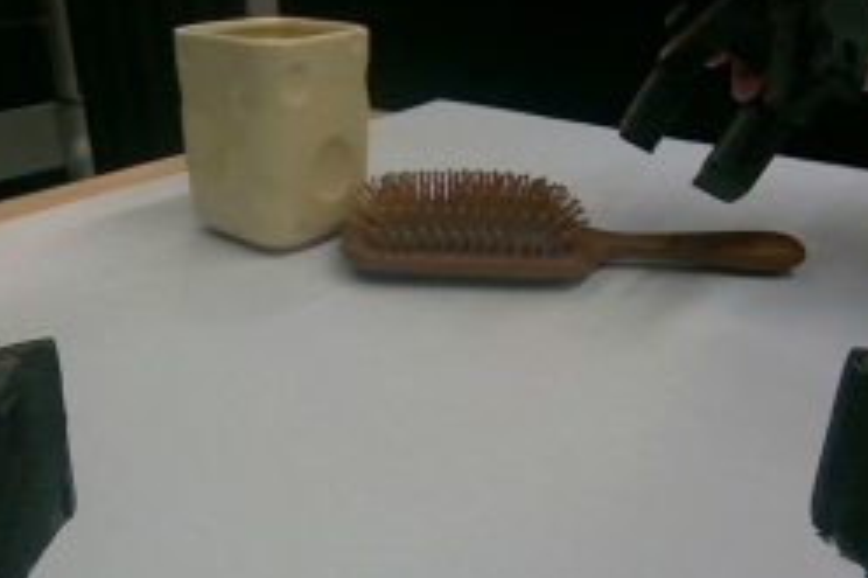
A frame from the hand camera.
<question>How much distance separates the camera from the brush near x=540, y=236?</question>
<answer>The camera is 36.2 cm from the brush near x=540, y=236.</answer>
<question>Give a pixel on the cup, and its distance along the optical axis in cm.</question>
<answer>x=267, y=131, 37.5 cm</answer>
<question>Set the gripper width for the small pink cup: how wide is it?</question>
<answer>I can't find the small pink cup in this picture.</answer>
